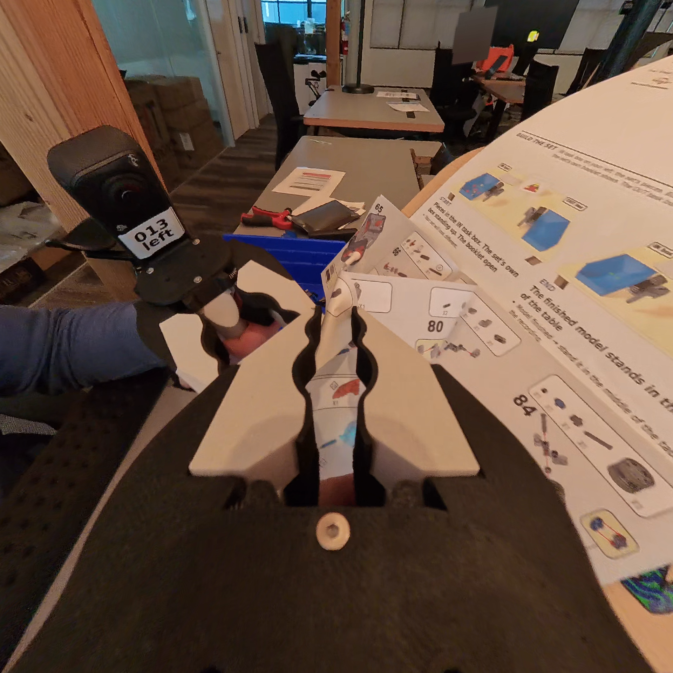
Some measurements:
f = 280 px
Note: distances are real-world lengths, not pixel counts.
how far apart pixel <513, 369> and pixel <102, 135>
Best guess: 26.8 centimeters.
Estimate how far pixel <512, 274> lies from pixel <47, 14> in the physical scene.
About 75.1 centimeters.
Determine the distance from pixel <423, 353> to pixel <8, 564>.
45.8 centimeters or so.
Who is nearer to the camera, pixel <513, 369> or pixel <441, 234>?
Pixel <513, 369> is closer to the camera.
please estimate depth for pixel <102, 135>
Roughly 14.7 centimeters.
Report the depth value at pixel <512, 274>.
Close to 20.2 centimeters.
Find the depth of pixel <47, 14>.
Close to 42.7 centimeters.
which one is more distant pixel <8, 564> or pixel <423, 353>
That's pixel <8, 564>.
